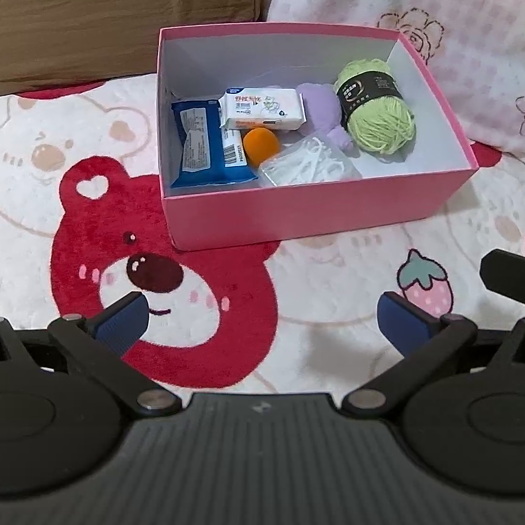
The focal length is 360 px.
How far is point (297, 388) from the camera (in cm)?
28.1
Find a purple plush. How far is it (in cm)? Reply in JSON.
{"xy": [320, 108], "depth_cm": 38.5}
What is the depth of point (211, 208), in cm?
26.0
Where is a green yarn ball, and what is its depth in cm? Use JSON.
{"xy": [380, 122], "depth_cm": 35.6}
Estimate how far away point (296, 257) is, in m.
0.345
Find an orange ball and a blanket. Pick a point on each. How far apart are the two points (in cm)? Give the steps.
Orange ball: pixel (260, 146), depth ≈ 35.6 cm
Blanket: pixel (16, 184), depth ≈ 34.2 cm
Gap across the image ≈ 28.2 cm
Depth gap = 35.6 - 34.2 = 1.4 cm
Total distance = √(gap across the image² + depth gap²) = √(28.2² + 1.4²) = 28.2 cm
